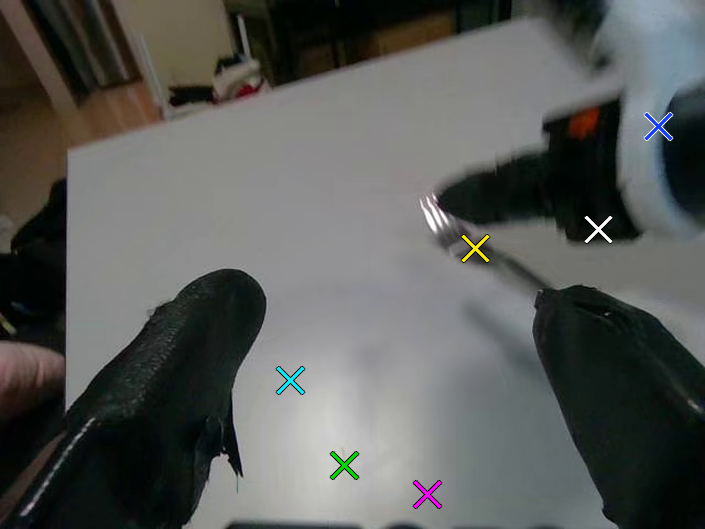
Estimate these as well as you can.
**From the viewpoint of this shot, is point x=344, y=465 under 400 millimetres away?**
Yes

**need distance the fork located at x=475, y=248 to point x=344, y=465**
Roughly 167 millimetres

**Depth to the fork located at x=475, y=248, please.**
Roughly 300 millimetres

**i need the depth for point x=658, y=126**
Roughly 139 millimetres

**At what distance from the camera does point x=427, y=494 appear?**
Roughly 180 millimetres

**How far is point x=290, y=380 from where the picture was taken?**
Roughly 236 millimetres

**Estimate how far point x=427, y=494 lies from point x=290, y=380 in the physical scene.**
Roughly 90 millimetres

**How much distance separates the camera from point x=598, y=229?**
Roughly 175 millimetres

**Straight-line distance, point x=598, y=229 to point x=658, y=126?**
Roughly 47 millimetres

